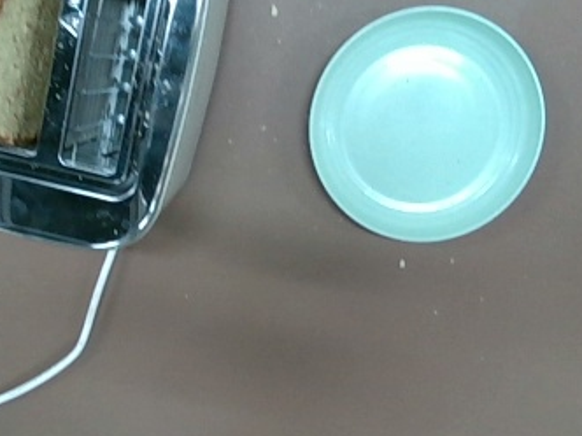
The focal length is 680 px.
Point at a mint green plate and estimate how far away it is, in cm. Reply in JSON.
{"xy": [428, 100], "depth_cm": 58.7}
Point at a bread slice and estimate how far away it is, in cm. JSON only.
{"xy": [13, 7], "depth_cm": 38.9}
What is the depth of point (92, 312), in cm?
64.5
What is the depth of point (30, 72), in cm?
43.7
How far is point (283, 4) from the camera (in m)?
0.579
